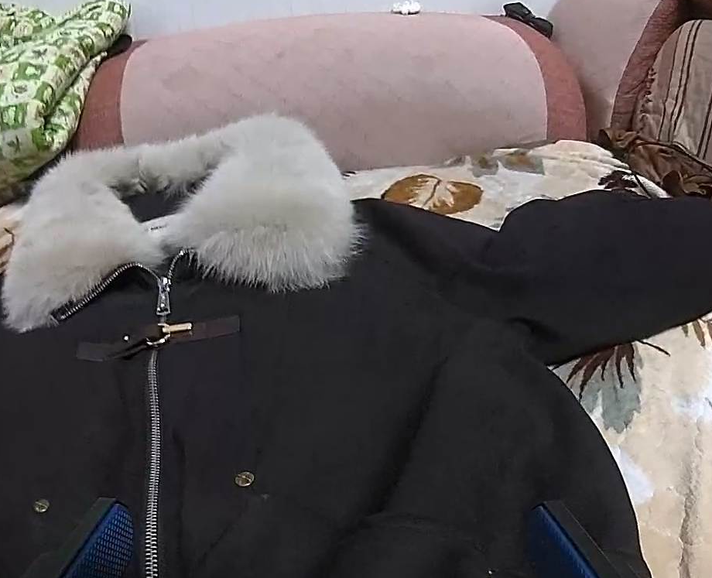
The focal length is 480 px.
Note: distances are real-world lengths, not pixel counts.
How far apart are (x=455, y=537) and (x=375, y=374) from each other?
0.130 meters

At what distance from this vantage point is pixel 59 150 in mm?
533

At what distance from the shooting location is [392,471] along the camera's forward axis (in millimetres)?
215

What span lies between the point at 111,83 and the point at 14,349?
0.464 m

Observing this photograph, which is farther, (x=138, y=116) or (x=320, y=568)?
(x=138, y=116)

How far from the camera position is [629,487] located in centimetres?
22.8

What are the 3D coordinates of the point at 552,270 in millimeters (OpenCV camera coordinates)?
(144, -17, 328)

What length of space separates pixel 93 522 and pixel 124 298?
31.4 centimetres

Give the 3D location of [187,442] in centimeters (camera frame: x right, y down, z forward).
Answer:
(-9.5, 8.5, 24.5)

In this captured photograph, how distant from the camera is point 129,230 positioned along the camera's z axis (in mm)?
392

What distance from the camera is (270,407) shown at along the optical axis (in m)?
0.266

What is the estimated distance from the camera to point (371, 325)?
327mm

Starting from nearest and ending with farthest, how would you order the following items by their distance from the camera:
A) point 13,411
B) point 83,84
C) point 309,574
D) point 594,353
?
1. point 309,574
2. point 13,411
3. point 594,353
4. point 83,84

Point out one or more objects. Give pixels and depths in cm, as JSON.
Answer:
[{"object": "grey fur collar", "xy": [182, 226], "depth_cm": 39.4}, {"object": "large black coat", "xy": [306, 419], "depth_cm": 25.5}, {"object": "pink bolster", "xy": [337, 78], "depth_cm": 62.4}]

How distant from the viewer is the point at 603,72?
693 millimetres

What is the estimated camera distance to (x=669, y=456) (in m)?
0.239

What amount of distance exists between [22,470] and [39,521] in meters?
0.044

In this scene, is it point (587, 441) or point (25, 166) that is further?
point (25, 166)
